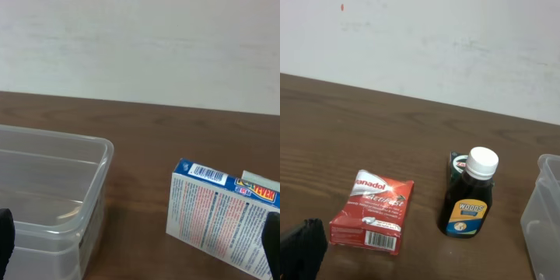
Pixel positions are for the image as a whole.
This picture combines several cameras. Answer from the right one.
The red box at pixel (373, 212) sideways from the fingers: how far?
Options: left: 2.6 inches | right: 2.6 inches
Answer: left: 2.6 inches
If the jaws kept going straight ahead, would they pass within 1 inch of the white cap at pixel (482, 162)?
Options: No | Yes
Answer: No
Along the approach direction, how far is the red box at pixel (373, 212) past the fingertips?
Options: 1.6 inches | 5.0 inches | 2.8 inches | 8.8 inches
Answer: 5.0 inches
In the direction the gripper is pointing, how far off is the white cap at pixel (482, 162)?
Options: 26.5 inches | 5.5 inches | 12.1 inches | 58.3 inches
Answer: 5.5 inches
